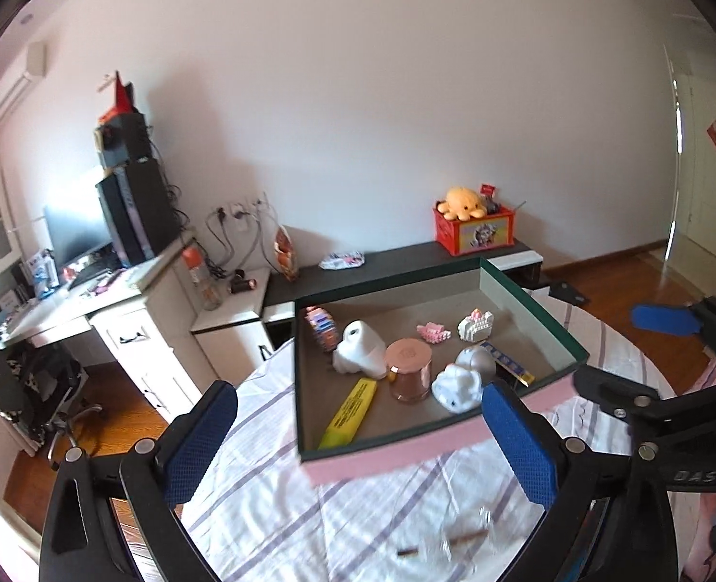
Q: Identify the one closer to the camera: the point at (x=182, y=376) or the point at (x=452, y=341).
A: the point at (x=452, y=341)
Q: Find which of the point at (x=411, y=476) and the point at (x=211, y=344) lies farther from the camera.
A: the point at (x=211, y=344)
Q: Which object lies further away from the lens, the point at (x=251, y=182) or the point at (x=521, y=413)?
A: the point at (x=251, y=182)
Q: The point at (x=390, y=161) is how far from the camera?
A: 120.4 cm
